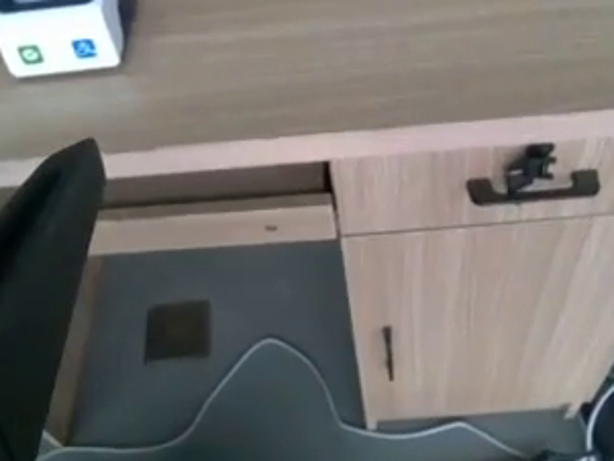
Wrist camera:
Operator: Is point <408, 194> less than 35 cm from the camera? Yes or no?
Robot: No
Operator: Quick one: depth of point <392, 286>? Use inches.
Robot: 26.9 in
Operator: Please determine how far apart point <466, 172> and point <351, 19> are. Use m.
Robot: 0.155 m
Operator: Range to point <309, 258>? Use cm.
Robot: 129.1 cm
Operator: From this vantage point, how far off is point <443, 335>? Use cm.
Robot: 78.7 cm
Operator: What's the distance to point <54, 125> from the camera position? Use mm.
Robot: 480 mm
